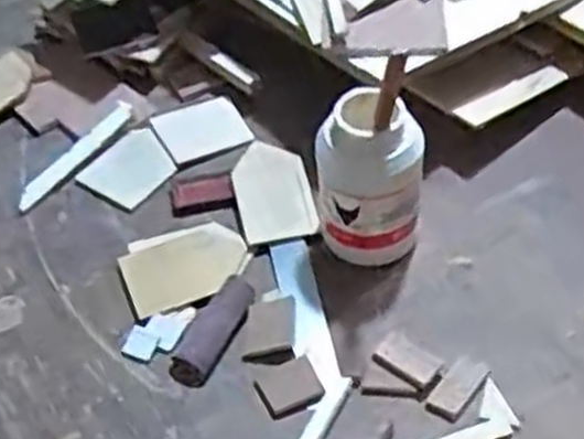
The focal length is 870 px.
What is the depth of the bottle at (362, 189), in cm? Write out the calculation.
Edge pixels: (369, 87), (369, 268)
Real size ≈ 17.1 cm
Size in pixels = 268 - 87 = 181 px
Distance from the camera = focal length · real size / size in pixels = 870 · 17.1 / 181 = 82.2 cm
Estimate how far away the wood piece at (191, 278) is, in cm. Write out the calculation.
Edge pixels: (124, 287), (247, 249)
Real size ≈ 13.0 cm
Size in pixels = √((247 - 124)² + (287 - 249)²) = 129 px
Distance from the camera = focal length · real size / size in pixels = 870 · 13.0 / 129 = 87.7 cm
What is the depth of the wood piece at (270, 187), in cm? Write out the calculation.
Edge pixels: (258, 141), (258, 247)
Real size ≈ 11.2 cm
Size in pixels = 247 - 141 = 106 px
Distance from the camera = focal length · real size / size in pixels = 870 · 11.2 / 106 = 91.9 cm
